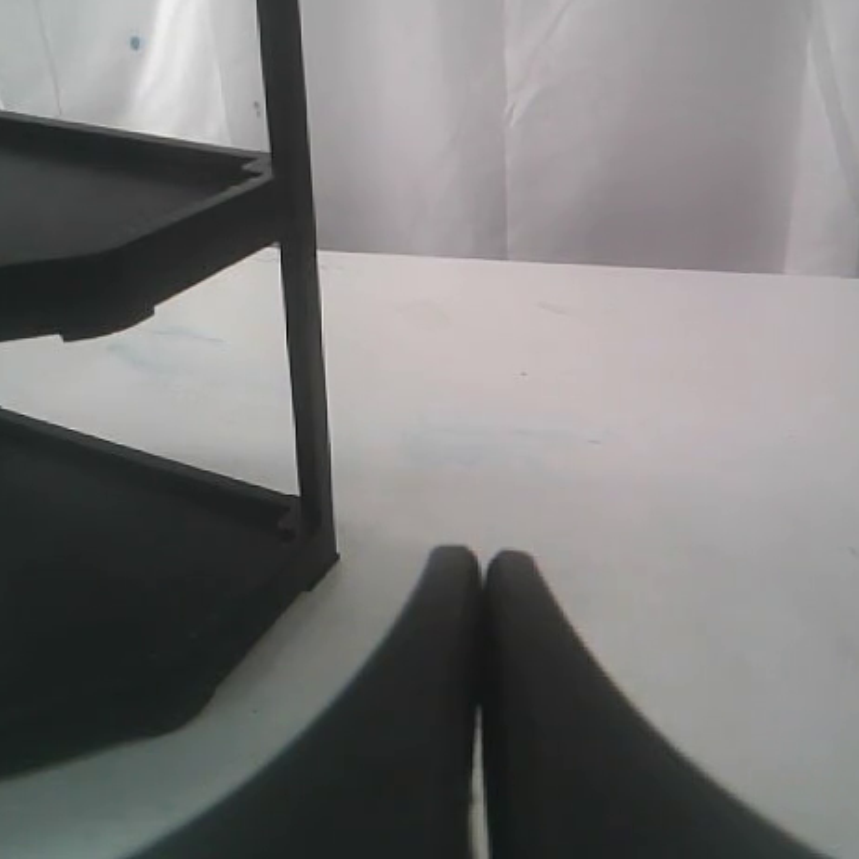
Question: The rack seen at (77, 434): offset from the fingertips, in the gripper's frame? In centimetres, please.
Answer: 19.7 centimetres left, 11.6 centimetres down and 32.1 centimetres forward

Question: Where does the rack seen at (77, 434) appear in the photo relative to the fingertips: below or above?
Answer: above

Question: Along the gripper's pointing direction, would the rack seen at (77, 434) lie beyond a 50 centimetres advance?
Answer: no

